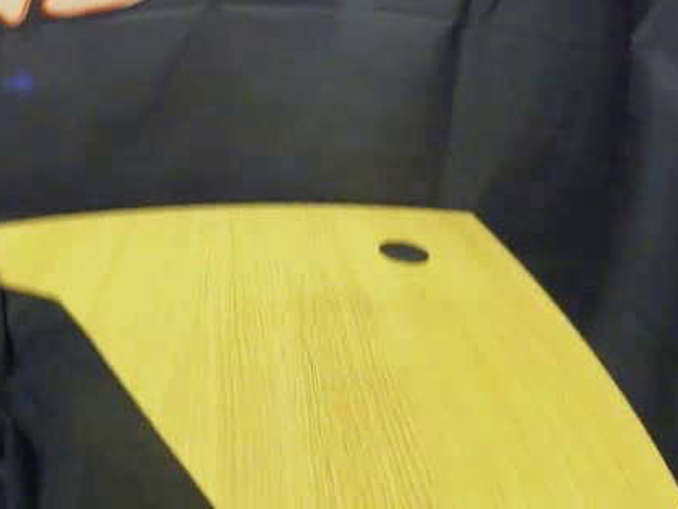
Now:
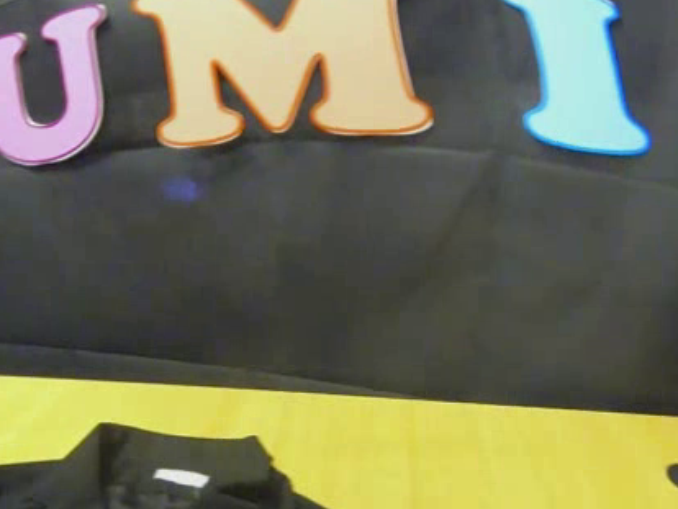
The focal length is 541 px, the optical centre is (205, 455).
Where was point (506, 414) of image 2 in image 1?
[224, 218]
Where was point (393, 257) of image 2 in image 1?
[119, 103]
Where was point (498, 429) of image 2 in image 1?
[208, 229]
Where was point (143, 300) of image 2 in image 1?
out of view
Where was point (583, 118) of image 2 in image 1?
out of view
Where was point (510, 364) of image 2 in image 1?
[239, 179]
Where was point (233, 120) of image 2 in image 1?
out of view
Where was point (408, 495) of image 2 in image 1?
[100, 283]
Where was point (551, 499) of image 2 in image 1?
[235, 273]
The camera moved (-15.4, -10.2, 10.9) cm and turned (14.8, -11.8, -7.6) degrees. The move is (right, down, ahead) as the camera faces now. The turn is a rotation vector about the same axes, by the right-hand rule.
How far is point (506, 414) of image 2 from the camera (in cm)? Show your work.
In image 1: (224, 218)
Lens distortion: too large to triangulate
Depth by eye ≈ 54.4 cm
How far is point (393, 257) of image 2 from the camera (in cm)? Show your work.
In image 1: (119, 103)
Lens distortion: too large to triangulate
Depth by eye ≈ 59.8 cm
